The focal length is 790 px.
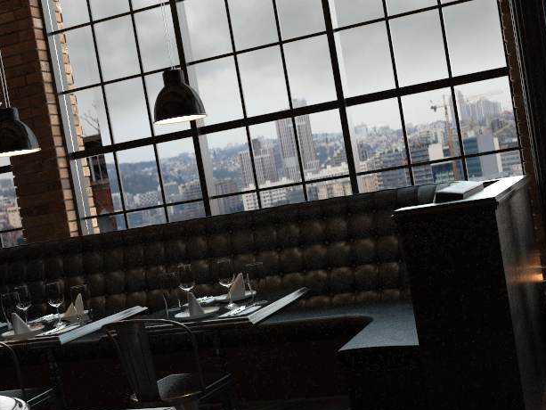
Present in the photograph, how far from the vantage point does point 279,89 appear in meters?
6.05

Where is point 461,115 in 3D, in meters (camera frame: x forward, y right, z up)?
(5.54, 1.34, 0.63)

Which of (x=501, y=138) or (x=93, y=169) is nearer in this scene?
(x=501, y=138)

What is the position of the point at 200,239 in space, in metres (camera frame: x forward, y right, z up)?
(5.76, -0.52, -0.25)

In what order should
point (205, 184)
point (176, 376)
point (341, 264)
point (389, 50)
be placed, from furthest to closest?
point (205, 184)
point (389, 50)
point (341, 264)
point (176, 376)

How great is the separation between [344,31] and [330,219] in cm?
145

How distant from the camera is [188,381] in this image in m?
3.97

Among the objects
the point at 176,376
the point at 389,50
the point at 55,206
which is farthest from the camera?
the point at 55,206

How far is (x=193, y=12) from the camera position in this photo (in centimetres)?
627

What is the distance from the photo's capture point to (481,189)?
414 cm

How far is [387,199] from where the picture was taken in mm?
5172

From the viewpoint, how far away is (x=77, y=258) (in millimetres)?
6174

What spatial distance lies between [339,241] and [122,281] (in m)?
1.74

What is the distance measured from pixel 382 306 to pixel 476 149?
56.9 inches

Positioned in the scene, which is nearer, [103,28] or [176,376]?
[176,376]

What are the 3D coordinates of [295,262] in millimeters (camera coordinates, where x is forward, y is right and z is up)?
(5436, 155, -396)

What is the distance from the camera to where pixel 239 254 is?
562 centimetres

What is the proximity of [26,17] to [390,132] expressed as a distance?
3.18m

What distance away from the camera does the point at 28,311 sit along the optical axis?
6.31 metres

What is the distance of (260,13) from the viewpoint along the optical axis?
6.05 metres

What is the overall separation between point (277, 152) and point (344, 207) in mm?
978

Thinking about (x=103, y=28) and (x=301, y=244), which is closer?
(x=301, y=244)

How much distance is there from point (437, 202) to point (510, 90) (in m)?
2.05
